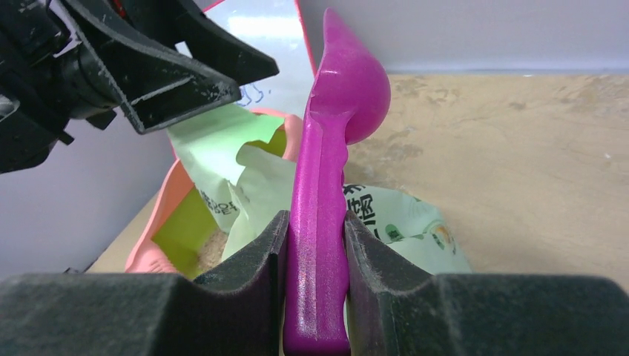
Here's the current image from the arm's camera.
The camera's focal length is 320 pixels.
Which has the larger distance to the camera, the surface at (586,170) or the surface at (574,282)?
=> the surface at (586,170)
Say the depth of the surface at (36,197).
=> roughly 69.3 cm
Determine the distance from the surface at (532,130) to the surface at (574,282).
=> roughly 48.6 cm
